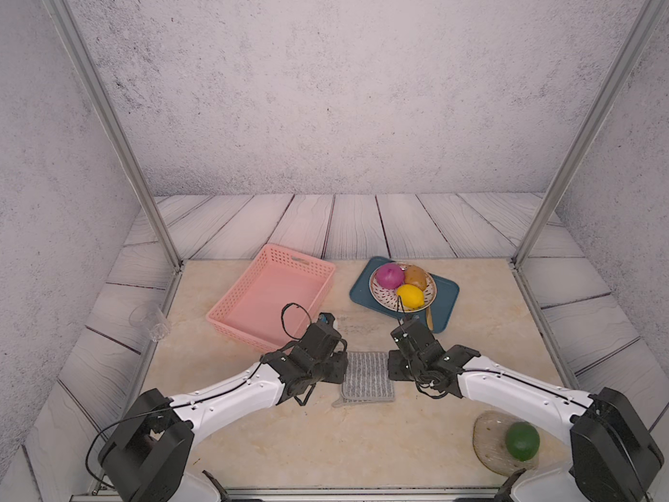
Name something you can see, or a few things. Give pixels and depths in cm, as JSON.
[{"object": "clear plastic cup", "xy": [151, 318], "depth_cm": 104.8}, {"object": "brown round fruit", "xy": [412, 274], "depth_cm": 112.5}, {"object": "purple onion", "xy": [388, 276], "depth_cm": 110.9}, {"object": "teal rectangular tray", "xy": [361, 292], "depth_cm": 114.3}]
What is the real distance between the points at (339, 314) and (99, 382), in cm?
64.1
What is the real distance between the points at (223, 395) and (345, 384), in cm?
46.5
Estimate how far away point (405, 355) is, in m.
0.703
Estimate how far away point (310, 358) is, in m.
0.655
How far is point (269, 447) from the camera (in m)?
0.846
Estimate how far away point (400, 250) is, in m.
1.243
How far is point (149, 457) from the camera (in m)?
0.430
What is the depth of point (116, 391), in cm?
93.5
